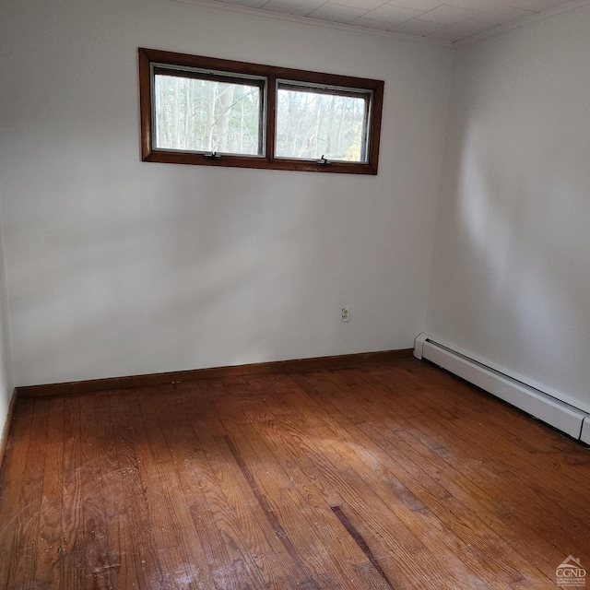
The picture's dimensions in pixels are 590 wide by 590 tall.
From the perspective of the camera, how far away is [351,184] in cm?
352

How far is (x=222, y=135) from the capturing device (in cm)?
316

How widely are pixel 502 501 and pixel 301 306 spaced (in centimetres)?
185

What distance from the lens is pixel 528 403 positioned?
298cm

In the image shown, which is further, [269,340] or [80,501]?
[269,340]

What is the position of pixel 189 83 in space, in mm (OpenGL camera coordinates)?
(-646, 1295, -3045)

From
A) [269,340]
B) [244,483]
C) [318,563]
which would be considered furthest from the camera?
[269,340]

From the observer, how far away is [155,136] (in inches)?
118

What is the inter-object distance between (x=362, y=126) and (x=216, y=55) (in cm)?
113

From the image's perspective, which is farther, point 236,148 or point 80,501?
point 236,148

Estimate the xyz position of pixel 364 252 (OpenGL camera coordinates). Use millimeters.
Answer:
(513, 316, -3664)

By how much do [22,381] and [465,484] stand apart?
98.5 inches

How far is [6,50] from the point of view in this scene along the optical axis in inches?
103

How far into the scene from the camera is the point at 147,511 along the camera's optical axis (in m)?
1.99

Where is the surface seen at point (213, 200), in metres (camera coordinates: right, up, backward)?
(-0.52, 0.60, -3.17)

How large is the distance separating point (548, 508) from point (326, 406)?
1.32m

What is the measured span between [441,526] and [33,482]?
1.72 meters

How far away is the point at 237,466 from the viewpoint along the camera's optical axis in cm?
233

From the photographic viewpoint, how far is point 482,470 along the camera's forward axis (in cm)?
237

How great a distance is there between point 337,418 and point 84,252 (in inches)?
70.3

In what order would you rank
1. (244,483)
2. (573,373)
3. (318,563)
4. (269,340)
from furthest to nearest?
(269,340)
(573,373)
(244,483)
(318,563)

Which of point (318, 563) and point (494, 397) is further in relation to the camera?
point (494, 397)

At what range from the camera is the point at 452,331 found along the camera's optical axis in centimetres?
372
